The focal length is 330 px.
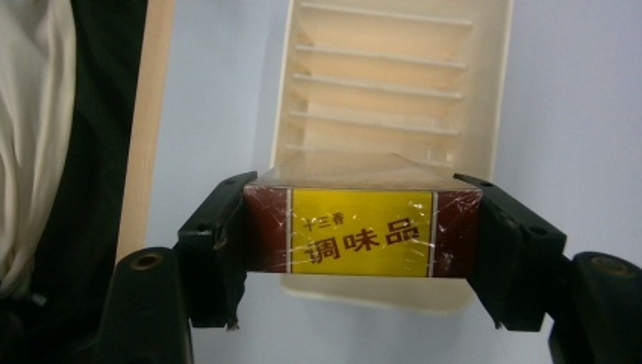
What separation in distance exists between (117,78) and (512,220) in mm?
353

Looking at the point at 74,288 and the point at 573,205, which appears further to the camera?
the point at 74,288

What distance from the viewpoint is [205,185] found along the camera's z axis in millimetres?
296

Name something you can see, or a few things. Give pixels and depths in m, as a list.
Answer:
- flat box [362,231]: 0.082 m

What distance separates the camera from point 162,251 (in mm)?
71

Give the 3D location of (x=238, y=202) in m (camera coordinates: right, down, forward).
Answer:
(-0.021, 0.005, 0.083)

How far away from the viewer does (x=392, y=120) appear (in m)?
0.270

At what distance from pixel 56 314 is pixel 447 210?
45.9cm

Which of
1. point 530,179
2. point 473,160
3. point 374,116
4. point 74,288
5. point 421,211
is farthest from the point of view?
point 74,288

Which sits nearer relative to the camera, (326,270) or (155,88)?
(326,270)

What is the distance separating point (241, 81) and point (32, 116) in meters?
0.175

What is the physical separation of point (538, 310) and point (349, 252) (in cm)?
4.4

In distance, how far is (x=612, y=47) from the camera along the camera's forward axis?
0.957 ft

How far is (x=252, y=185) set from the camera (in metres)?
0.084

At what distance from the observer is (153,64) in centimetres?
30.6

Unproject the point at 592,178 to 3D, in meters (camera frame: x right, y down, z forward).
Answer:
(0.246, -0.003, 0.295)

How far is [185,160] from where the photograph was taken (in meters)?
0.295

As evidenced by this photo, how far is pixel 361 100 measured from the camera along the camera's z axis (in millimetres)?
275
